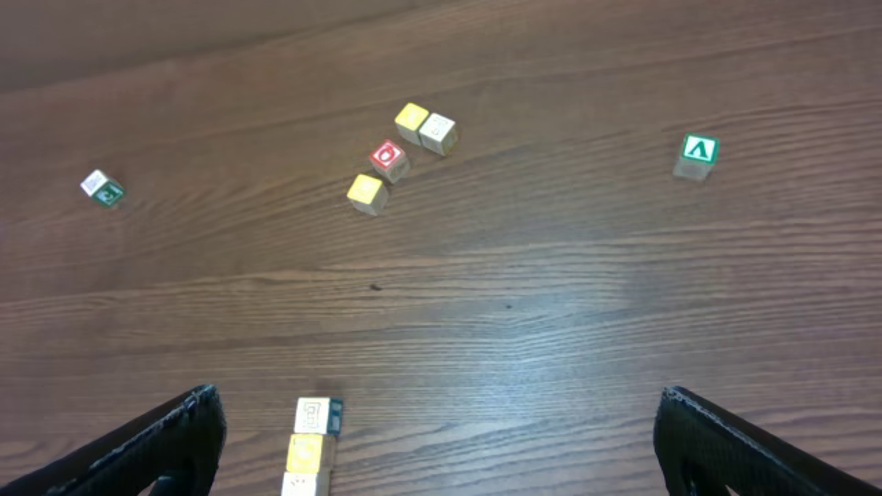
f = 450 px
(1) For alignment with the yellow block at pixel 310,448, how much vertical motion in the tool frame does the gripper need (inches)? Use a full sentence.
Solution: In the eye-in-hand camera, the up/down gap between the gripper's aim and the yellow block at pixel 310,448 is 9.6 inches down.
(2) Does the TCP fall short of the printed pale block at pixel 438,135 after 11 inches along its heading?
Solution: Yes.
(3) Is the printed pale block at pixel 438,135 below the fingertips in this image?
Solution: No.
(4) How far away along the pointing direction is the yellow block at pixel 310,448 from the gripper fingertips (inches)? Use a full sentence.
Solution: Counting only the direction the gripper points, the yellow block at pixel 310,448 is ahead of the jaw tips by 7.9 inches.
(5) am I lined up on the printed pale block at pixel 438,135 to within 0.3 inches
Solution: No.
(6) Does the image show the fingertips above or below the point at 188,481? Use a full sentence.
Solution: In the image, the fingertips are above the point at 188,481.
